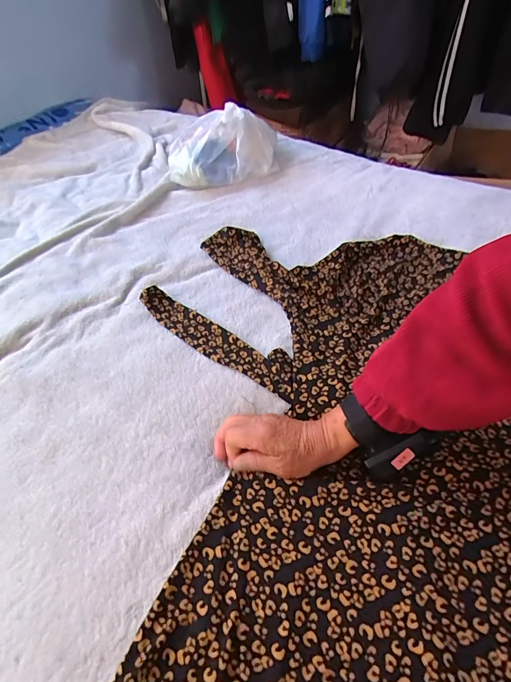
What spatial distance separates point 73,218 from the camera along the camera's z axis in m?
0.755

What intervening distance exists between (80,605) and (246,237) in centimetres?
55.7

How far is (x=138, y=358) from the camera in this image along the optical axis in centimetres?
53.5

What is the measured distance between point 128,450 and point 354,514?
0.861ft

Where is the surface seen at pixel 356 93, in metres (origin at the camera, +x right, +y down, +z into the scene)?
(0.351, -0.859, 1.316)

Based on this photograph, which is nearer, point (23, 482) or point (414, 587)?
point (414, 587)

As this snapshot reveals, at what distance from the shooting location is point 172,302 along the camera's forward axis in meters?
0.600

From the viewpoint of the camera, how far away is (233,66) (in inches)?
49.83

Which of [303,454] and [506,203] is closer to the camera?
[303,454]

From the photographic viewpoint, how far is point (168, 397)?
493 millimetres

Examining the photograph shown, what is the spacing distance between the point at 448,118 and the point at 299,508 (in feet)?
3.750

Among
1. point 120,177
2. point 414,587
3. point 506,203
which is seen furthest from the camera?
point 120,177

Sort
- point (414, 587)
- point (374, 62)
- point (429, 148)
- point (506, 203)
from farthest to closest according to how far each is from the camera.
1. point (429, 148)
2. point (374, 62)
3. point (506, 203)
4. point (414, 587)

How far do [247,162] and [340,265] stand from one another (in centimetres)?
38.2

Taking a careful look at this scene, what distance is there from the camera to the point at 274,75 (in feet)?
3.931

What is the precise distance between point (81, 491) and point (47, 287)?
1.202 ft

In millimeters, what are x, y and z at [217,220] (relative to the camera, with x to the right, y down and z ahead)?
(-78, -243, 762)

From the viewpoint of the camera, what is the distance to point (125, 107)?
1.074m

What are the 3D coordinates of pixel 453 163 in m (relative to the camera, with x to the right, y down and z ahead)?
(0.711, -0.634, 1.354)

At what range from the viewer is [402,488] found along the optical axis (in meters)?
0.390

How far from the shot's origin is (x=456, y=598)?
331 mm

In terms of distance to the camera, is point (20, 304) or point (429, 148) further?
point (429, 148)

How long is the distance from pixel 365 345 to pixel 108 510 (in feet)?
1.223
